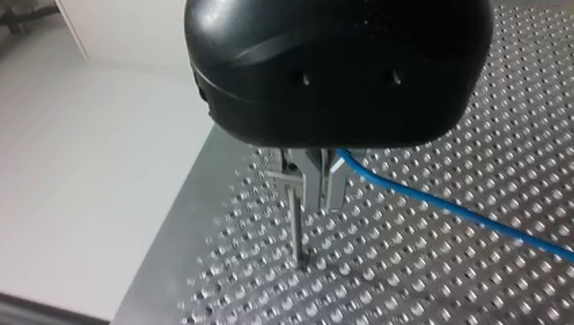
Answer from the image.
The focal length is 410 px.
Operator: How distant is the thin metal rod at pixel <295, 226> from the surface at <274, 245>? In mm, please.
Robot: About 64mm.
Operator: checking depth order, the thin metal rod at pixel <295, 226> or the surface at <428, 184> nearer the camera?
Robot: Should be the thin metal rod at pixel <295, 226>.
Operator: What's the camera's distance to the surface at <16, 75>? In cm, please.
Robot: 169.2cm, roughly.
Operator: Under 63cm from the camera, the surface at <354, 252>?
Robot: yes
